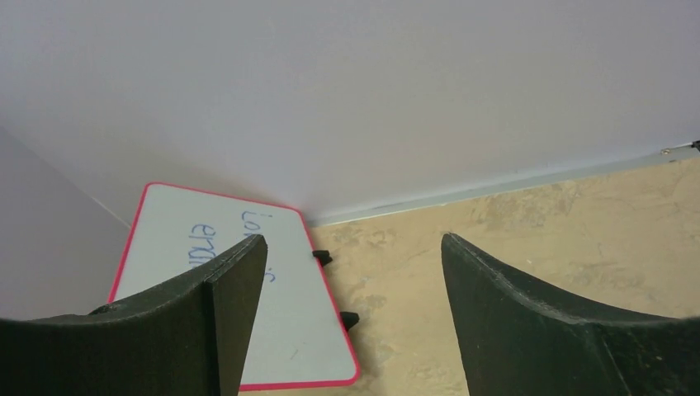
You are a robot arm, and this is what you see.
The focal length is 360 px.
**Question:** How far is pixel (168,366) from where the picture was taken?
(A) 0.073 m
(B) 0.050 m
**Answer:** A

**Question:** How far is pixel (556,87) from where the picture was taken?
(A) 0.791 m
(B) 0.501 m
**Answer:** B

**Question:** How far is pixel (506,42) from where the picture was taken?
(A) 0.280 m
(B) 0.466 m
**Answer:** B

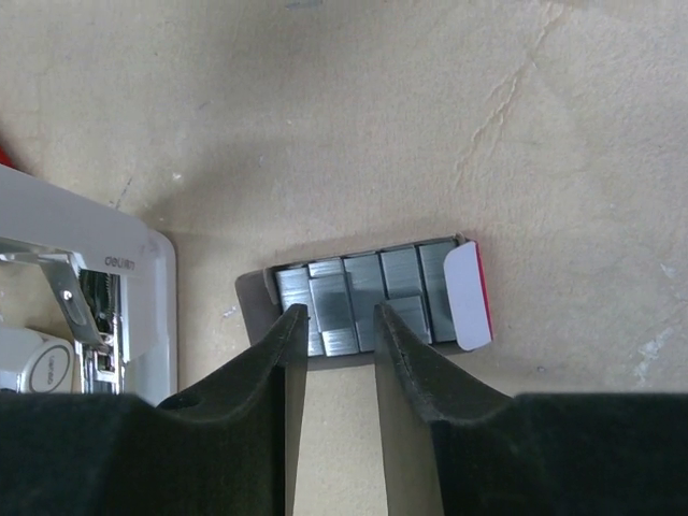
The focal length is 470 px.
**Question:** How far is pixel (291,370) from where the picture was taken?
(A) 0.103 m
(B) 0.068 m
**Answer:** A

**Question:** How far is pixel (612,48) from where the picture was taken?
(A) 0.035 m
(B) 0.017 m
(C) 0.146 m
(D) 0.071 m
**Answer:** C

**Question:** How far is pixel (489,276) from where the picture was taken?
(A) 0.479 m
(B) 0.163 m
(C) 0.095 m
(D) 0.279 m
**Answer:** B

